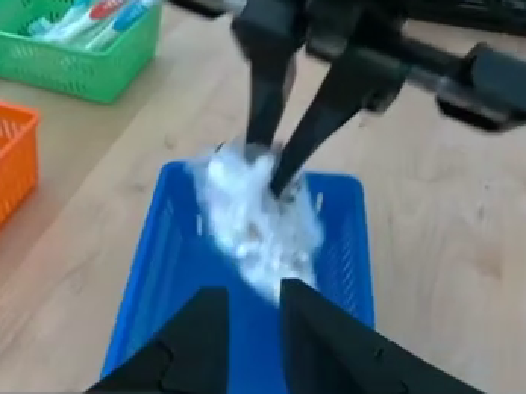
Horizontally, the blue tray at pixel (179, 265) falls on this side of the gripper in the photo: left
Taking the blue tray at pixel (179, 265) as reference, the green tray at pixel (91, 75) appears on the left side in the photo.
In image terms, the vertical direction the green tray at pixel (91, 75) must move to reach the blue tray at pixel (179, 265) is down.
